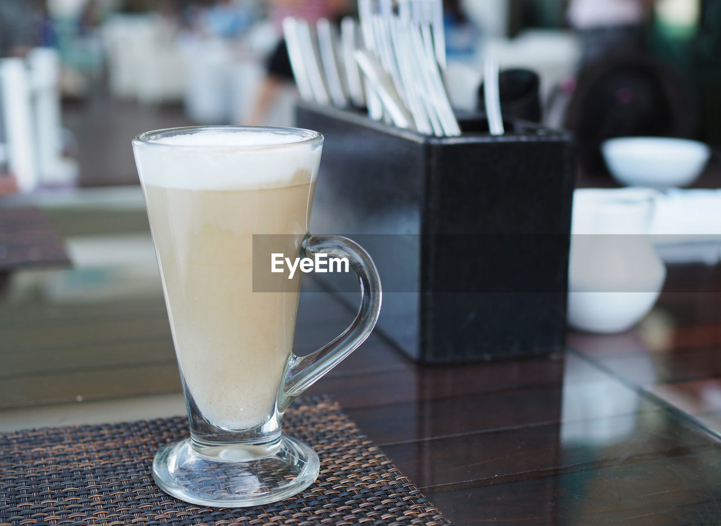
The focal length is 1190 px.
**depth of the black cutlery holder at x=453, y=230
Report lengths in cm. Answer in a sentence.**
Relative to the camera, the black cutlery holder at x=453, y=230 sits at a depth of 62.8 centimeters.

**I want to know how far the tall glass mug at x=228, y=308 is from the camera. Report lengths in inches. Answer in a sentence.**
In camera coordinates, the tall glass mug at x=228, y=308 has a depth of 18.8 inches.

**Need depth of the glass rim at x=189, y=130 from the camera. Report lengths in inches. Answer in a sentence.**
The glass rim at x=189, y=130 is at a depth of 19.9 inches.

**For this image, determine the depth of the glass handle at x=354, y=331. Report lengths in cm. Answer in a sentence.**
From the lens, the glass handle at x=354, y=331 is about 49.0 centimeters away.

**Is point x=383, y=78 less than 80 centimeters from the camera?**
yes

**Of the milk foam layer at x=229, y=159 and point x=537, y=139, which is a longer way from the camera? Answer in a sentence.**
When the milk foam layer at x=229, y=159 and point x=537, y=139 are compared by camera distance, the farther is point x=537, y=139.

